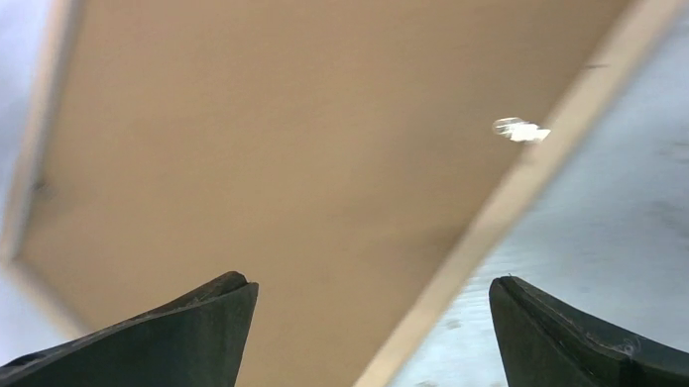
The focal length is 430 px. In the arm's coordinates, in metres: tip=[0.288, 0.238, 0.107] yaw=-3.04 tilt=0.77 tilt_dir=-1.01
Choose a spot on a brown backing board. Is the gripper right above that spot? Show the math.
Brown backing board: pixel (275, 149)
Where the gripper would land: (443, 228)
Offset right in the image ≈ -0.109 m
Offset up in the image ≈ 0.042 m
Image right, in the arm's axes = (cos(yaw), sin(yaw)) = (cos(-3.04), sin(-3.04)) = (-0.995, -0.101)
Image up, in the arm's axes = (-sin(yaw), cos(yaw)) = (0.101, -0.995)
Move = offset right × image right + offset up × image up = -0.109 × (-0.995, -0.101) + 0.042 × (0.101, -0.995) = (0.113, -0.031) m
Goal = tip + move = (0.288, 0.238) + (0.113, -0.031) = (0.401, 0.207) m
Length of the move = √(0.113² + (-0.031)²) = 0.117 m
Lined up (within 0.02 m)? 0.117 ≥ 0.02, so no
